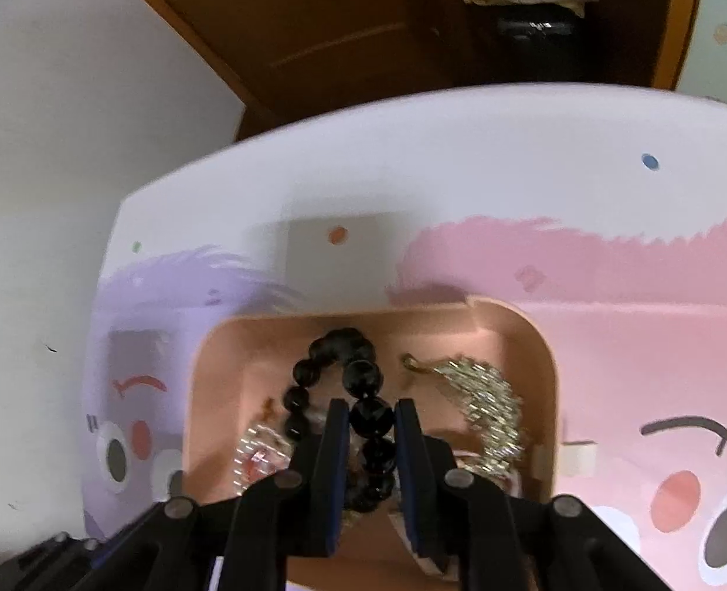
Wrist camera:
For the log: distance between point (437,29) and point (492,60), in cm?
37.2
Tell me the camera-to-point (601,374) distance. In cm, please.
14.4
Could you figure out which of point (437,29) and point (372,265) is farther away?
point (437,29)
